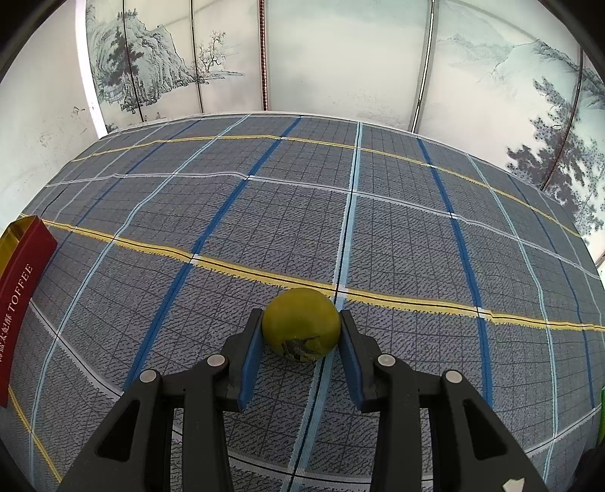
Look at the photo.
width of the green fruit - 1.4 in
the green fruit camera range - 3.8 in
